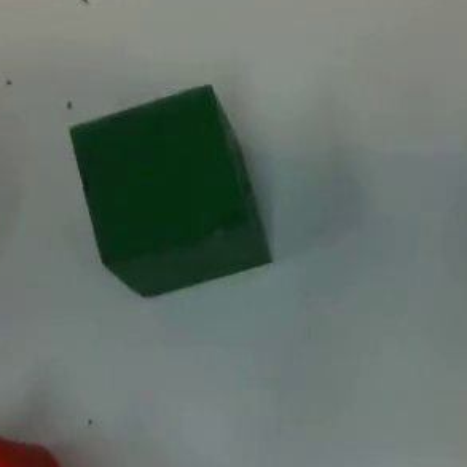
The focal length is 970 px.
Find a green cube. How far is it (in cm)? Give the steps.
Pixel: (161, 164)
Endpoints: (142, 105), (194, 283)
Apparent size = sqrt((194 - 142)**2 + (283 - 105)**2) = 185 px
Real size ~ 6.3 cm
Distance from the camera = focal length * real size / apparent size = 970 * 6.3 / 185 = 33.0 cm
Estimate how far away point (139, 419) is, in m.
0.351
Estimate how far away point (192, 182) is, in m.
0.310
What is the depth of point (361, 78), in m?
0.359
